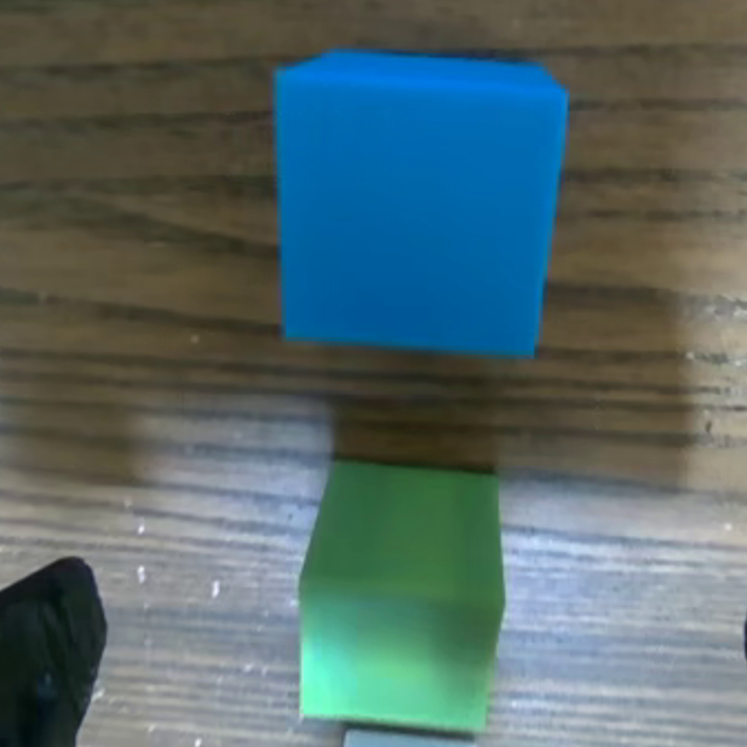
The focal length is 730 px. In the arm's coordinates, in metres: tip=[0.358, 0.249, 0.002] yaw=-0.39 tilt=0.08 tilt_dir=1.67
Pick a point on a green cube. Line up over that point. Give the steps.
Green cube: at (400, 579)
Going straight down, the gripper lands at: (426, 598)
Error right in the picture: about -0.003 m
Error up in the picture: about 0.007 m
Picture right, in the arm's axes = (cos(yaw), sin(yaw)) = (cos(-0.39), sin(-0.39)) = (0.925, -0.380)
Picture up, in the arm's axes = (-sin(yaw), cos(yaw)) = (0.380, 0.925)
Move = error right * picture right + error up * picture up = -0.003 * (0.925, -0.380) + 0.007 * (0.380, 0.925) = (0.000, 0.008) m
Target = tip + move = (0.358, 0.249) + (0.000, 0.008) = (0.358, 0.257) m
Distance to move = sqrt(0.000^2 + 0.008^2) = 0.008 m
Already lined up (within 0.02 m)? 0.008 < 0.02, so yes
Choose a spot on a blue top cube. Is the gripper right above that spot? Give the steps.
Blue top cube: at (420, 138)
Going straight down, the gripper lands at: (426, 598)
Error right in the picture: about -0.001 m
Error up in the picture: about 0.061 m
Picture right, in the arm's axes = (cos(yaw), sin(yaw)) = (cos(-0.39), sin(-0.39)) = (0.925, -0.380)
Picture up, in the arm's axes = (-sin(yaw), cos(yaw)) = (0.380, 0.925)
Move = error right * picture right + error up * picture up = -0.001 * (0.925, -0.380) + 0.061 * (0.380, 0.925) = (0.022, 0.057) m
Target = tip + move = (0.358, 0.249) + (0.022, 0.057) = (0.380, 0.306) m
Distance to move = sqrt(0.022^2 + 0.057^2) = 0.061 m
Lined up (within 0.02 m)? 0.061 >= 0.02, so no
